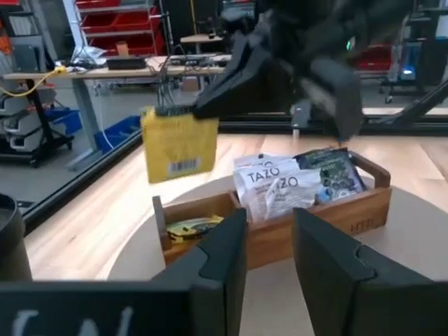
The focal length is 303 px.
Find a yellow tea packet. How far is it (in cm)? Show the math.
Location: (182, 146)
Edge pixels: (178, 105), (182, 177)
Apparent span = √((182 - 178)² + (177 - 105)²) = 72 px
Physical span ≈ 6.3 cm
Distance from the camera = focal length · physical span / apparent span = 303 · 6.3 / 72 = 26.5 cm
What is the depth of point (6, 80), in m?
2.27
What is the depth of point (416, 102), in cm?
54.5
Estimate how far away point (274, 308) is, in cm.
25.7
